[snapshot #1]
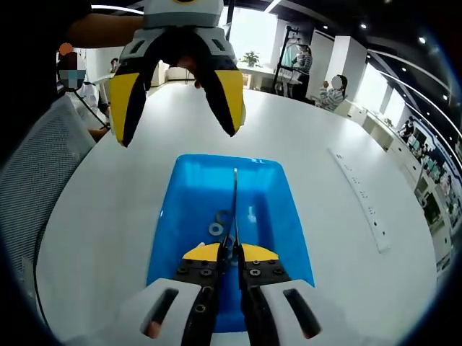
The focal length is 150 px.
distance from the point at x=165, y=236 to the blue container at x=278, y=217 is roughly 11.6 centimeters
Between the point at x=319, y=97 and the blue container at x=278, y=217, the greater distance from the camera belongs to the point at x=319, y=97.
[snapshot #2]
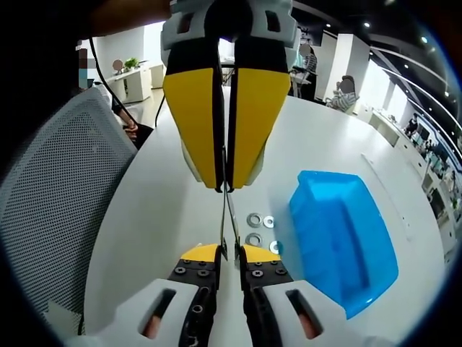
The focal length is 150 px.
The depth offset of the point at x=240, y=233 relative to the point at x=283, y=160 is -10.1 centimeters.
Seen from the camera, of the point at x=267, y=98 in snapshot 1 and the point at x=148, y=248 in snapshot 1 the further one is the point at x=267, y=98 in snapshot 1.
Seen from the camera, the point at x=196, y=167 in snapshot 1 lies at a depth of 17.4 centimeters.
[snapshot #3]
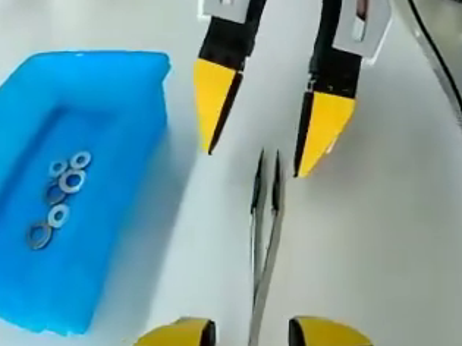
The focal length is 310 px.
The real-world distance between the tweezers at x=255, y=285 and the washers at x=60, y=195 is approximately 12.8 centimeters.
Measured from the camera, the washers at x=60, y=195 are 17.2 centimeters away.
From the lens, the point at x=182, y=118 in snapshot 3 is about 22.2 centimeters away.
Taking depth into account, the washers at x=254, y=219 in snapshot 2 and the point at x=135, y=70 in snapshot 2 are 352.3 centimeters apart.
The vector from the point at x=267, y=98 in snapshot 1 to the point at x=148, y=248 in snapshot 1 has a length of 65.6 centimeters.
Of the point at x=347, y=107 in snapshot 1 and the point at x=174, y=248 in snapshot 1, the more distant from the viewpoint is the point at x=347, y=107 in snapshot 1.
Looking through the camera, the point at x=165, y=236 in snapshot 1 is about 11.5 centimeters away.
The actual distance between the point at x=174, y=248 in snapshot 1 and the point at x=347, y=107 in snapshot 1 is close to 416.8 centimeters.
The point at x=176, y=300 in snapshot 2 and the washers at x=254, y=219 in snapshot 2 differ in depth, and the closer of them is the point at x=176, y=300 in snapshot 2.
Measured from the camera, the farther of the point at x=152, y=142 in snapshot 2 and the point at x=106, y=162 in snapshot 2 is the point at x=152, y=142 in snapshot 2.
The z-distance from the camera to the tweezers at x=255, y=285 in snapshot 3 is 14.7 centimeters.
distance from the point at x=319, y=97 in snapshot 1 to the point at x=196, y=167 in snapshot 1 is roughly 220.2 centimeters
